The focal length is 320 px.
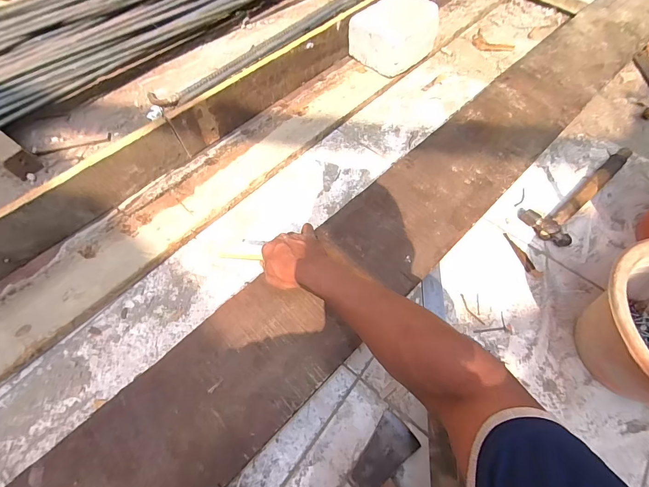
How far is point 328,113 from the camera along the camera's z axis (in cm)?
73.4

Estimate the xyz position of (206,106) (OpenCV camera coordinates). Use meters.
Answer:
(-0.227, -0.266, 0.629)

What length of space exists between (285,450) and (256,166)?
1.643 feet

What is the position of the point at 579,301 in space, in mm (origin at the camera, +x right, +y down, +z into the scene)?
(465, 104, 567)

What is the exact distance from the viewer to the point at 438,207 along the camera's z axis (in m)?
0.583

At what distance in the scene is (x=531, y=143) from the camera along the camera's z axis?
2.118ft

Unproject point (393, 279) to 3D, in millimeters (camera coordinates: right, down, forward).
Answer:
(114, 58, 523)

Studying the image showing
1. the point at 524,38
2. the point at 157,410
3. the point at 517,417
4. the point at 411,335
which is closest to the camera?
the point at 517,417

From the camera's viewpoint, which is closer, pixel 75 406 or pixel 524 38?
pixel 75 406

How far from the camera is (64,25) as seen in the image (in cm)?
77.5

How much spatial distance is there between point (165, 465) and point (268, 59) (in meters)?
0.727

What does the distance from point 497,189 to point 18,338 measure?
33.12 inches

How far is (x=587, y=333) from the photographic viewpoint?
0.489m

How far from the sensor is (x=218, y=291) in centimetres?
58.6

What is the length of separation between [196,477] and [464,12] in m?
1.249

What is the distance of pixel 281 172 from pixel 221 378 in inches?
16.10

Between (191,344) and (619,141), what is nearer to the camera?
(191,344)

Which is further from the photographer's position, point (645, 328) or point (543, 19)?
point (543, 19)

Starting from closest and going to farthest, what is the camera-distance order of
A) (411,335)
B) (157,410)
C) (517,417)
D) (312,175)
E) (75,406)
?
(517,417), (411,335), (157,410), (75,406), (312,175)

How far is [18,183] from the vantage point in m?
0.676

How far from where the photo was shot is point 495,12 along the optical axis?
37.88 inches

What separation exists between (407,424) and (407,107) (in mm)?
682

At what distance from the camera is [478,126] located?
67.0 centimetres
